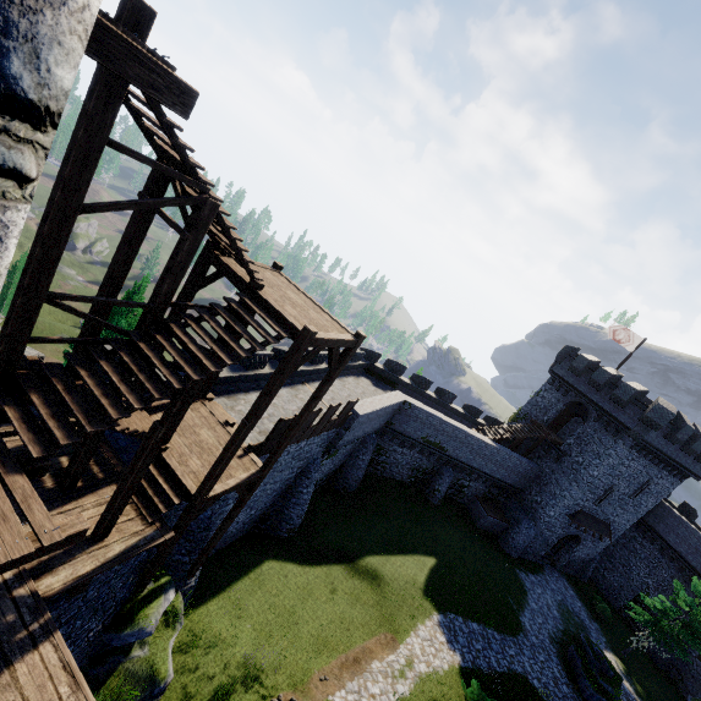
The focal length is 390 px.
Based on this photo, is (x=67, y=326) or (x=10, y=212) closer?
(x=10, y=212)

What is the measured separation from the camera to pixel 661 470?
3370cm

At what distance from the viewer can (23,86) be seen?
1251mm

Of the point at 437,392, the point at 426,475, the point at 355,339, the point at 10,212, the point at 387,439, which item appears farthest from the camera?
the point at 437,392

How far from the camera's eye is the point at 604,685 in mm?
23997

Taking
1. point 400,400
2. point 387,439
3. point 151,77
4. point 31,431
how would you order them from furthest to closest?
1. point 387,439
2. point 400,400
3. point 31,431
4. point 151,77

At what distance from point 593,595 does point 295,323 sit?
43.4m

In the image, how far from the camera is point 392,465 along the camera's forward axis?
106ft

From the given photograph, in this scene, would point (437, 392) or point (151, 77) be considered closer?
point (151, 77)

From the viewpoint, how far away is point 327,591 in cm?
2084

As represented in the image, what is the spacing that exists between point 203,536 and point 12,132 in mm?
16430

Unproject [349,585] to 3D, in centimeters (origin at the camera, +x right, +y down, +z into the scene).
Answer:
(-11, 1333, 2181)

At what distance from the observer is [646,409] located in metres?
30.7

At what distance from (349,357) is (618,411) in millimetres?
30055

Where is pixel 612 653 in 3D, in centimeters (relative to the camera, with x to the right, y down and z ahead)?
(1992, 2320, 2988)

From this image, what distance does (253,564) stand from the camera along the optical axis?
2010 cm

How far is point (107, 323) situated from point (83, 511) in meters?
5.25

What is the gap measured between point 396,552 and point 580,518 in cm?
1865

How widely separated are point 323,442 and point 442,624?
478 inches

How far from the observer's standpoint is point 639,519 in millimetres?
39879

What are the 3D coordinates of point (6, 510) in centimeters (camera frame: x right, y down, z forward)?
(-472, 220, 516)

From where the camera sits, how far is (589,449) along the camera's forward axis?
33.3m
